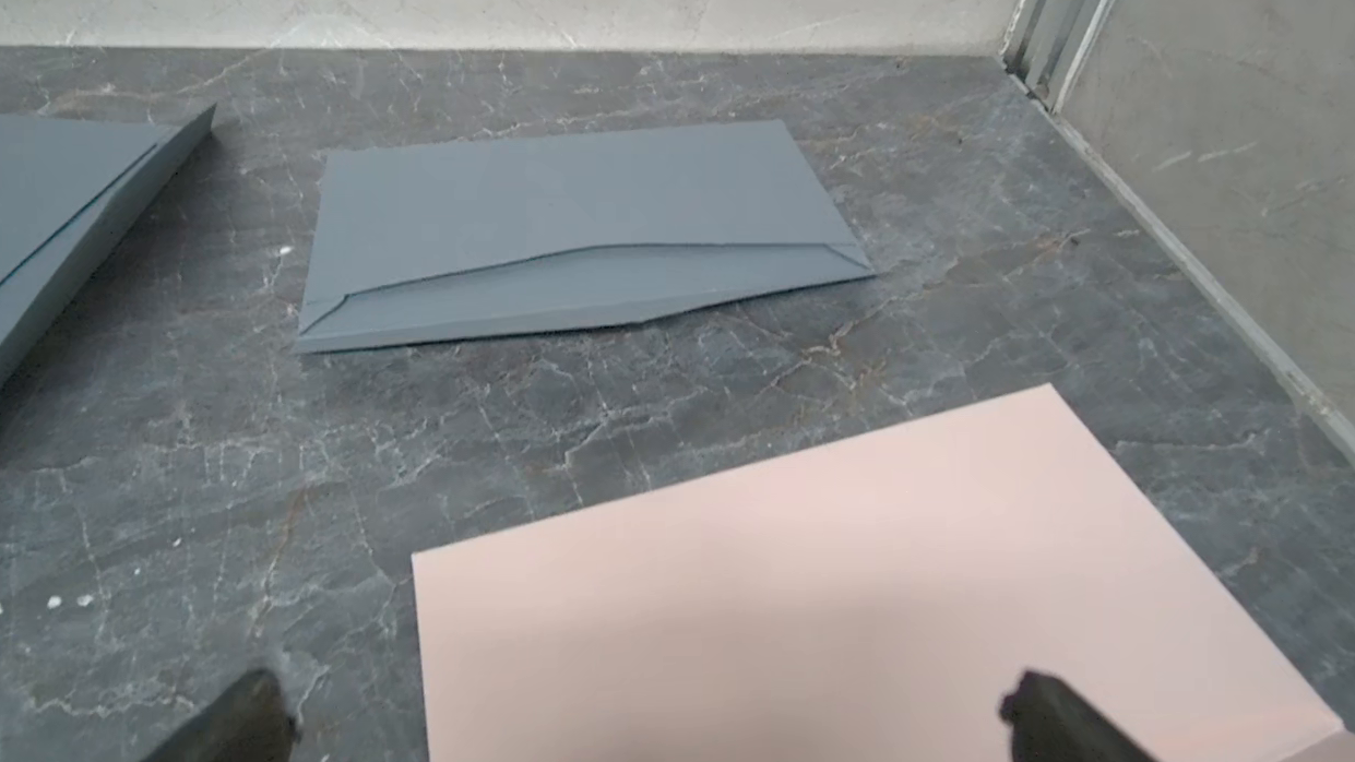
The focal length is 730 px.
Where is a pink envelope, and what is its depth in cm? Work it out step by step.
Position in the image: (844, 593)
Opposite edges: (424, 687), (1282, 653)
Span in the image = √((1282 − 424)² + (687 − 653)²) = 859 px
Real span ≈ 22.6 cm
Distance = focal length × real span ÷ span in the image = 730 × 22.6 ÷ 859 = 19.2 cm
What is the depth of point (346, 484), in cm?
21.6
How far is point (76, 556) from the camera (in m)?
0.196
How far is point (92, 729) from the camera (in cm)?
16.8
